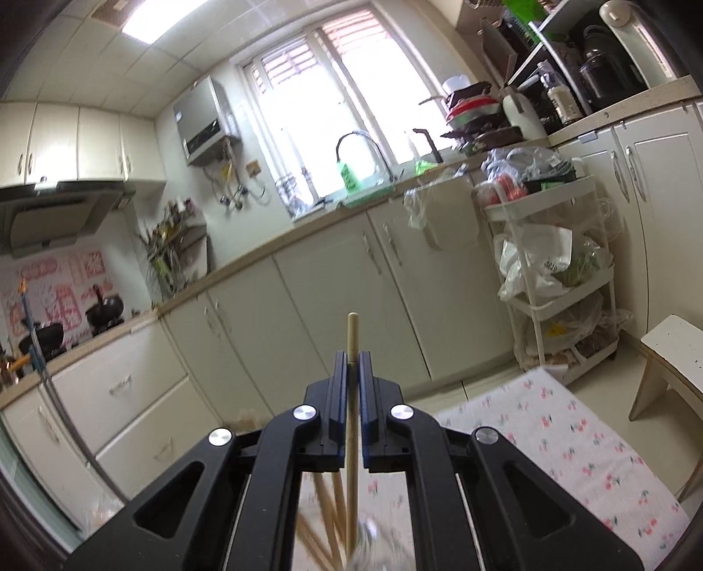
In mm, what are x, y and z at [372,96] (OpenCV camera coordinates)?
(116, -1197, 1313)

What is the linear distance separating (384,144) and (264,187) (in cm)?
73.7

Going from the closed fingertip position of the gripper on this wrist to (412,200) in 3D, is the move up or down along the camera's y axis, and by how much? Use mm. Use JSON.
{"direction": "up", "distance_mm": 309}

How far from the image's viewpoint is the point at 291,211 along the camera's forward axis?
57.60 inches

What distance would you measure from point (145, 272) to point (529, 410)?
2.173m

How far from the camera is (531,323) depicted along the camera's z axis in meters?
0.753

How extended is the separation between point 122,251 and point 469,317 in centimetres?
218.4

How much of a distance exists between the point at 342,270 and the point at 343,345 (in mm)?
286

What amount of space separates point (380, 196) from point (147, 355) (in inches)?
48.15

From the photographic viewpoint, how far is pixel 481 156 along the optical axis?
0.735m

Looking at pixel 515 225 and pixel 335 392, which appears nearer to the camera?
pixel 335 392

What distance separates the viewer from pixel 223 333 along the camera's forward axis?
108.0 cm

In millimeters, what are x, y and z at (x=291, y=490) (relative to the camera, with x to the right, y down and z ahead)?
(-15, 46, 50)

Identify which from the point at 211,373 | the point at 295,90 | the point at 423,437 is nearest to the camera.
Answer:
the point at 423,437

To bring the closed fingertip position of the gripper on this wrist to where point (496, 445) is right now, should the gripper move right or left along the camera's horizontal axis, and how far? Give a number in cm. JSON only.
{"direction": "right", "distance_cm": 3.9}

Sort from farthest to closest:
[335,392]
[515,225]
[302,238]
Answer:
1. [302,238]
2. [515,225]
3. [335,392]

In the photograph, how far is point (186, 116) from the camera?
1205 mm

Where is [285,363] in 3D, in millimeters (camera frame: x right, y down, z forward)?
(-282, 286, 1070)

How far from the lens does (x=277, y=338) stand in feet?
3.419

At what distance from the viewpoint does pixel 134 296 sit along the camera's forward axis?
145.4 centimetres

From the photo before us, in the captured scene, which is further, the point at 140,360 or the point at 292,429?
the point at 140,360

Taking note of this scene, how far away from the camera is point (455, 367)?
956 millimetres

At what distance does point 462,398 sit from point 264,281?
0.869 metres

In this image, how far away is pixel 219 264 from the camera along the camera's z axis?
1.592 metres

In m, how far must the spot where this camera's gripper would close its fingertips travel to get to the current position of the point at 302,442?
0.061

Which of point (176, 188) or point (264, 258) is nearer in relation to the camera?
point (264, 258)

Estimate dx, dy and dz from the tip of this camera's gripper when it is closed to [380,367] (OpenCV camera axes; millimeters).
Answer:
(101, 244, 880)
